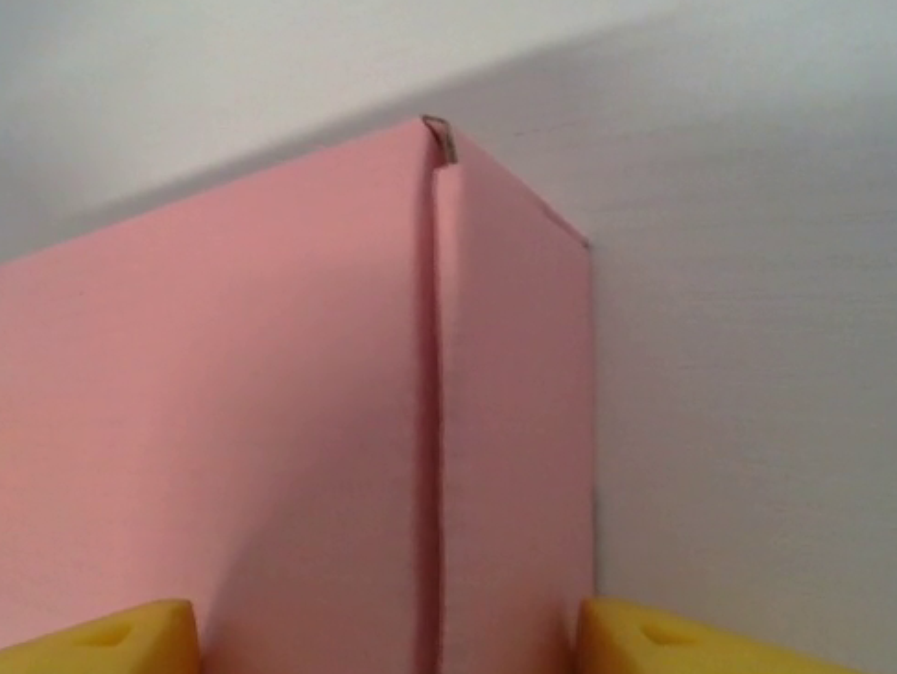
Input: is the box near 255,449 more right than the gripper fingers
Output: no
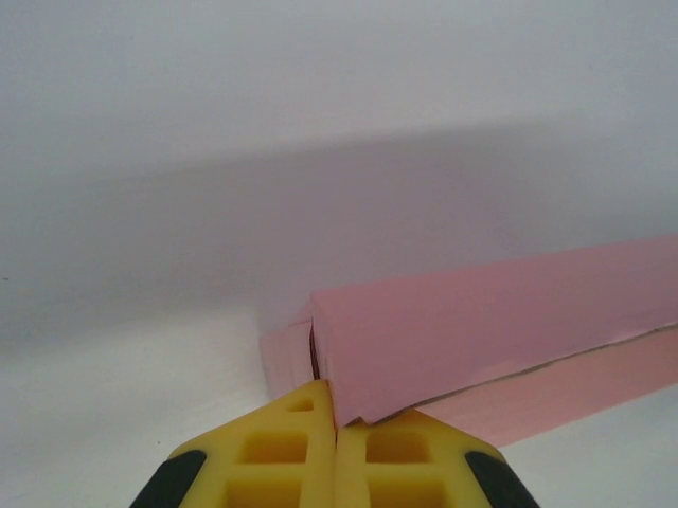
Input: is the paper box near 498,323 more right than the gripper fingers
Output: yes
